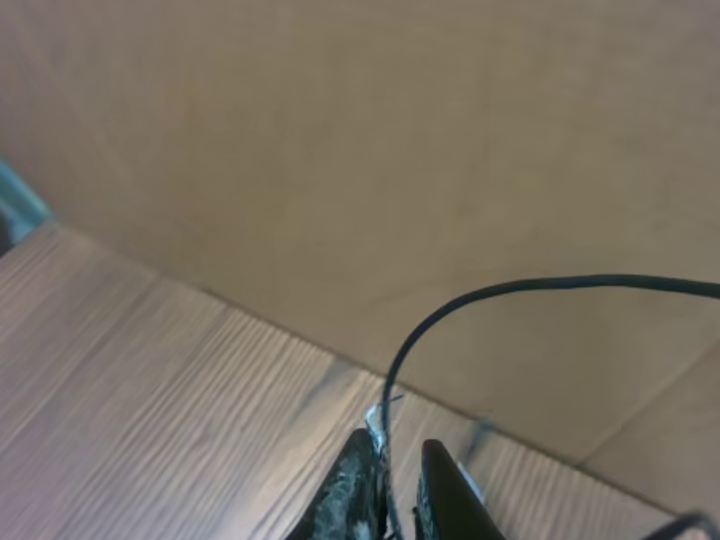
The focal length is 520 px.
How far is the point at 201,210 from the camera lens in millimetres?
376

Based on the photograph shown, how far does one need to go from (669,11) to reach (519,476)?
0.368 metres

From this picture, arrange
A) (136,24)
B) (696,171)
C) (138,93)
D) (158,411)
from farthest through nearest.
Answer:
(158,411)
(138,93)
(136,24)
(696,171)

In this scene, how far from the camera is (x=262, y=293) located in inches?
17.63

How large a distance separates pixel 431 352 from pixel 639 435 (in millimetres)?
143

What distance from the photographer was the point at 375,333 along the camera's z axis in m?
0.387

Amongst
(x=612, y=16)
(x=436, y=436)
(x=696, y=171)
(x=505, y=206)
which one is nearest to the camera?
(x=612, y=16)

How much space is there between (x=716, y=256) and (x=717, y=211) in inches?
0.87

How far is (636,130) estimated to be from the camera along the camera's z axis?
5.94 inches

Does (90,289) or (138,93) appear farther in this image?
(90,289)

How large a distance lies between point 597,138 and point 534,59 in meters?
0.033

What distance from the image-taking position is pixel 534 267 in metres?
0.232

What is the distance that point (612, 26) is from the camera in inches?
5.21

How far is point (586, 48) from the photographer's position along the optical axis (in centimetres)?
14.1

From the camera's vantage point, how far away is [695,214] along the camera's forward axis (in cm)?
16.2

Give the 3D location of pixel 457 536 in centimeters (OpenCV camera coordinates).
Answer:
(1.1, 3.1, 5.9)

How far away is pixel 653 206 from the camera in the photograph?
0.169 m

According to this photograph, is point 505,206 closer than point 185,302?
Yes

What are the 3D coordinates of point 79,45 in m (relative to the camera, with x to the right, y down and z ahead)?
(-0.147, -0.119, 0.288)

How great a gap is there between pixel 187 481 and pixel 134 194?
234mm

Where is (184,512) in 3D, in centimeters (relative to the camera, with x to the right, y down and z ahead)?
(-13.7, 19.0, 42.0)

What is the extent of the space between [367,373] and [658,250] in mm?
319
